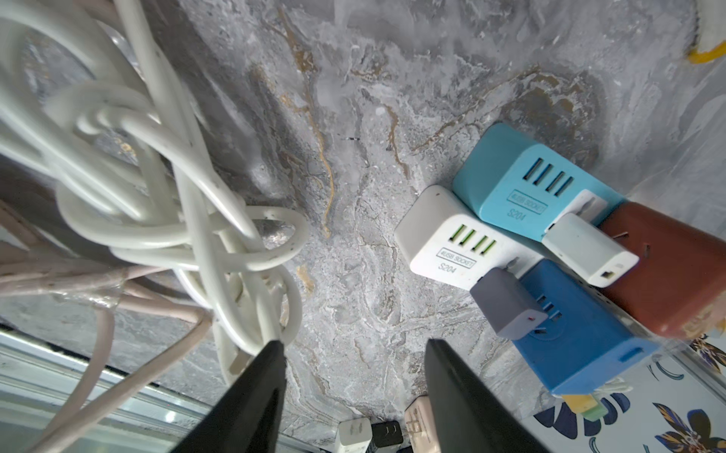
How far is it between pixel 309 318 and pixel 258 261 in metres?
0.130

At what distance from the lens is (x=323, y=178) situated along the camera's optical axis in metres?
0.150

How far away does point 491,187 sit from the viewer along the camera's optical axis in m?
0.144

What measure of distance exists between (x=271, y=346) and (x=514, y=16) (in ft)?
0.571

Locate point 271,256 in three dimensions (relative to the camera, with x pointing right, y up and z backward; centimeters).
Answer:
(-3.7, -1.7, -10.8)

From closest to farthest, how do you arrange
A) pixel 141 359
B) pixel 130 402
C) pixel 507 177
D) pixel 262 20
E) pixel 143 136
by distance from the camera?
pixel 143 136, pixel 262 20, pixel 507 177, pixel 141 359, pixel 130 402

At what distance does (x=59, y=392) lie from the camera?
206 millimetres

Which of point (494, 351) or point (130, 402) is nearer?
point (130, 402)

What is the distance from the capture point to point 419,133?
0.148 meters

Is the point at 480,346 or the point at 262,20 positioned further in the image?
the point at 480,346

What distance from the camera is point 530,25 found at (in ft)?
0.421

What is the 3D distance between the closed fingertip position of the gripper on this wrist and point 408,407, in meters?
0.362

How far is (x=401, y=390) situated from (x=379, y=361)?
92 mm

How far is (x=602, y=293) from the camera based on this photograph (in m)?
0.169

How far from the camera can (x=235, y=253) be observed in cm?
10.2

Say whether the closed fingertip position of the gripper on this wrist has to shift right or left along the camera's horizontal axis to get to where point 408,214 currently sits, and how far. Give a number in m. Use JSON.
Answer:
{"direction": "right", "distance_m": 0.035}

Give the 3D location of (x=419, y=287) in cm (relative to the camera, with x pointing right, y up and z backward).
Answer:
(5.4, -6.0, -22.5)

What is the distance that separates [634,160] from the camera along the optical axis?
0.648ft

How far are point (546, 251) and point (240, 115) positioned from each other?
226 millimetres

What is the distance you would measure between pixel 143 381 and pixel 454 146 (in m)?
0.192

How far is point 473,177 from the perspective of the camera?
156 mm

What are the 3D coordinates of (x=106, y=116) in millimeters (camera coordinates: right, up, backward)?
(-85, 31, -86)

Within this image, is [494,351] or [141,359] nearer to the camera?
[141,359]

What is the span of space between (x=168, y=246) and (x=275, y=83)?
3.11 inches

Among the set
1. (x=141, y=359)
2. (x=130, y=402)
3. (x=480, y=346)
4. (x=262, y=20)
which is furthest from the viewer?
(x=480, y=346)

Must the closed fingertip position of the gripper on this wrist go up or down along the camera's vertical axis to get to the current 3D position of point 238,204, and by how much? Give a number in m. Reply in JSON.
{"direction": "up", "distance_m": 0.054}

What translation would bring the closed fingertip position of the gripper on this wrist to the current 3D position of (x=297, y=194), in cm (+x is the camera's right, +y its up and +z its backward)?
(-3.6, 6.2, -5.6)
